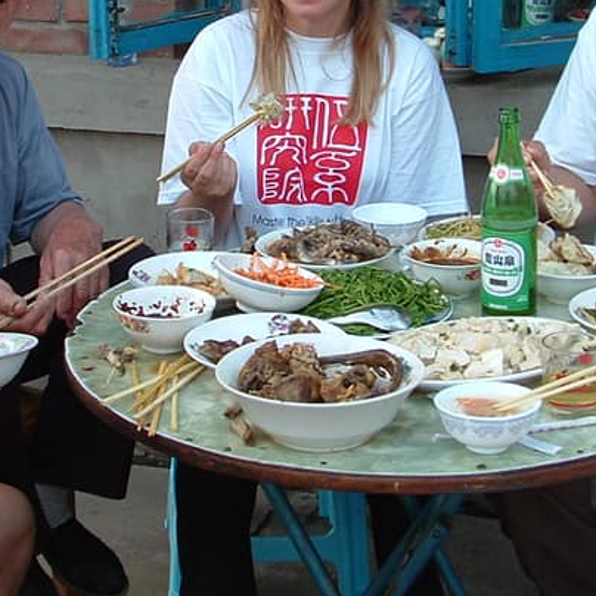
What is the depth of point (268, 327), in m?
2.354
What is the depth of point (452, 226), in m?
2.855
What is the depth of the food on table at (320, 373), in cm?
209.4
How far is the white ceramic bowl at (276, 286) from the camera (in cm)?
243.9
